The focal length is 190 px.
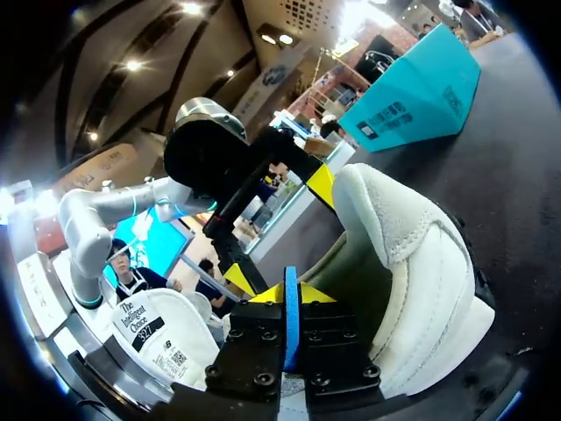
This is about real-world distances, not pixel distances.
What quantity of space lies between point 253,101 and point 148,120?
3598mm

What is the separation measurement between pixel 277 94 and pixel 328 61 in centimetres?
218.9

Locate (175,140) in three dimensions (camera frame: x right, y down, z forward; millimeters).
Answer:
(-99, -63, 123)

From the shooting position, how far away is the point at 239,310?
77mm

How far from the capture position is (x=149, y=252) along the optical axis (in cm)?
116.1

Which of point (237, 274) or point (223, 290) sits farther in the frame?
point (223, 290)

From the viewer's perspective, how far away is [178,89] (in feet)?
11.751

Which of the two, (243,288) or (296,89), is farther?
(296,89)

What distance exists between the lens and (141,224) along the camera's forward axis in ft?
3.749

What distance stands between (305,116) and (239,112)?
2335 millimetres

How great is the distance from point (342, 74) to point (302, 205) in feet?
19.919

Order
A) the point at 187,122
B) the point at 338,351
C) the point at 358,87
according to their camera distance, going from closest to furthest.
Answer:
1. the point at 338,351
2. the point at 187,122
3. the point at 358,87

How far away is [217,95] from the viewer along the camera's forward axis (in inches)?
193.59

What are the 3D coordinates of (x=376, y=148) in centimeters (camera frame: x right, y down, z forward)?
(23.3, -18.8, 45.7)

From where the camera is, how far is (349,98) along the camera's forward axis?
5.165 metres

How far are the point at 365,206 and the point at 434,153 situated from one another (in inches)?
10.22

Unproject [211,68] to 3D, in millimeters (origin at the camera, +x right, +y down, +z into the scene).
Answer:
(-2456, -4419, 3827)

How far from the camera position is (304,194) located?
123.7 cm

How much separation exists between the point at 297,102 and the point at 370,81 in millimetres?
2691

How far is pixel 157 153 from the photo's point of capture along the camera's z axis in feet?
12.569

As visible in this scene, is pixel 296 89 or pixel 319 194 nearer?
pixel 319 194

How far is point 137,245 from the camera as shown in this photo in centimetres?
113.3

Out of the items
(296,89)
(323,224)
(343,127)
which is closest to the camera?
(323,224)
